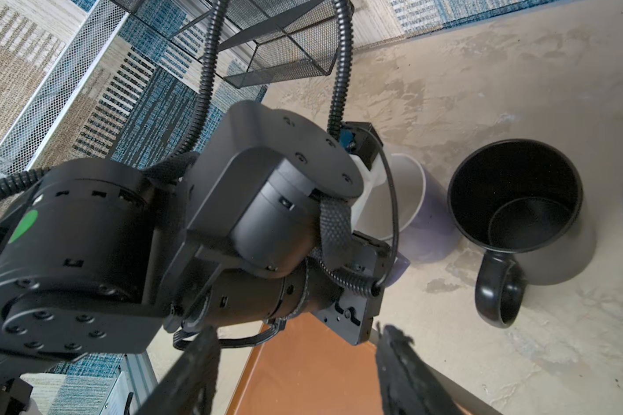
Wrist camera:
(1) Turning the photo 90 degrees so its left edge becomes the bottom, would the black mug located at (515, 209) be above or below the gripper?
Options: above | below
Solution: above
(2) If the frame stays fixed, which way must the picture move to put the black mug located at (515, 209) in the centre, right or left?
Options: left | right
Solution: left
